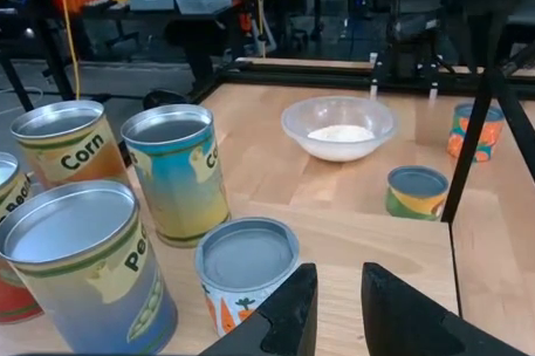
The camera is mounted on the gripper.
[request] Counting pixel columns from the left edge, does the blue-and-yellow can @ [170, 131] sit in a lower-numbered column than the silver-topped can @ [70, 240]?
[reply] no
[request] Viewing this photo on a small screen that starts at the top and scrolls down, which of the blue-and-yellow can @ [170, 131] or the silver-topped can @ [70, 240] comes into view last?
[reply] the silver-topped can
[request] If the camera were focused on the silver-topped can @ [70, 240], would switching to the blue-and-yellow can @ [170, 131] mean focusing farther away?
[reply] yes
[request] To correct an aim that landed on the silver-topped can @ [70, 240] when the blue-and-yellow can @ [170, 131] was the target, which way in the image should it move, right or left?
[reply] right
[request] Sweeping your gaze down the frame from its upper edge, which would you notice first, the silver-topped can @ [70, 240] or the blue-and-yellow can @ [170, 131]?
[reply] the blue-and-yellow can
